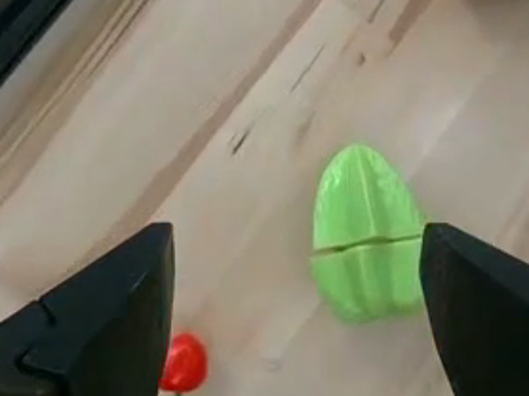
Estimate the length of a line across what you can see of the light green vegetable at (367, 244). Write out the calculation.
Actual span ~ 7.5 cm
Endpoints: (366, 321), (370, 147)
Span in the image = sqrt((370 - 366)**2 + (321 - 147)**2) = 174 px
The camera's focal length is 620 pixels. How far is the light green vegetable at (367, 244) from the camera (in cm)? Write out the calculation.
Depth = focal length * actual span / span in the image = 620 * 7.5 / 174 = 26.7 cm
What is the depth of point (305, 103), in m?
0.299
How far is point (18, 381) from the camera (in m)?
0.056
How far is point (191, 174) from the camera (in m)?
0.292
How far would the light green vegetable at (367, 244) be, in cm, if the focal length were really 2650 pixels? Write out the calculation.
Depth = focal length * actual span / span in the image = 2650 * 7.5 / 174 = 114.2 cm
